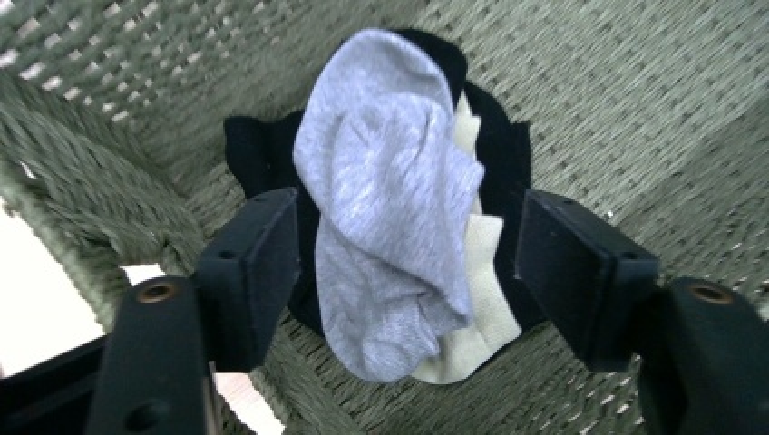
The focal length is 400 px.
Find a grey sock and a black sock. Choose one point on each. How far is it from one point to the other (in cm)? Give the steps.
Grey sock: at (390, 207), depth ≈ 15.7 cm
Black sock: at (508, 153), depth ≈ 21.0 cm
Difference in the image plane ≈ 7.1 cm
Depth difference = 21.0 − 15.7 = 5.3 cm
Distance = √(difference in the image plane² + depth difference²) = √(7.1² + 5.3²) = 8.9 cm
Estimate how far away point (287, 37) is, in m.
0.229
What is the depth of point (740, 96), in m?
0.231
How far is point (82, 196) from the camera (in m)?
0.131
